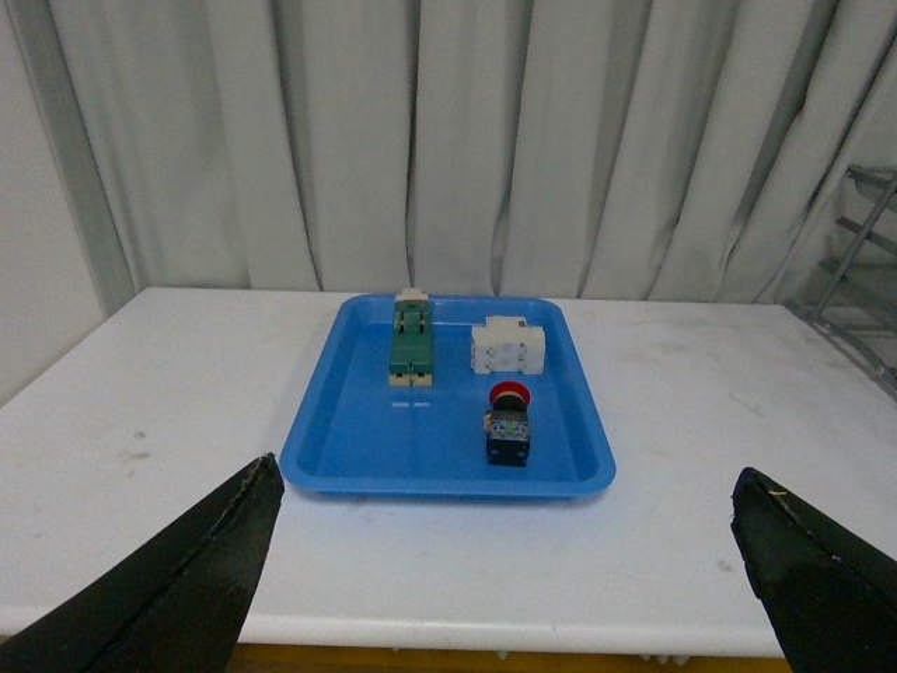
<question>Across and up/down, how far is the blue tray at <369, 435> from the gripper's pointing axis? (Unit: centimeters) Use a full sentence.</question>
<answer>The alignment correction needed for the blue tray at <369, 435> in the tool frame is 8.0 cm left and 25.7 cm down.</answer>
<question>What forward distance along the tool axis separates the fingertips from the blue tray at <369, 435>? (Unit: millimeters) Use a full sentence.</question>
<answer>The approach depth from the fingertips to the blue tray at <369, 435> is about 324 mm.</answer>
